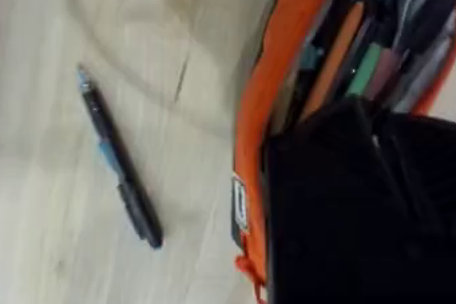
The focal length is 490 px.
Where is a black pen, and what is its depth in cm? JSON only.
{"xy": [138, 206], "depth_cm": 35.1}
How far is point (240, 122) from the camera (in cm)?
24.9
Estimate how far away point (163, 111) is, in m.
0.344
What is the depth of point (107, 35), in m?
0.330
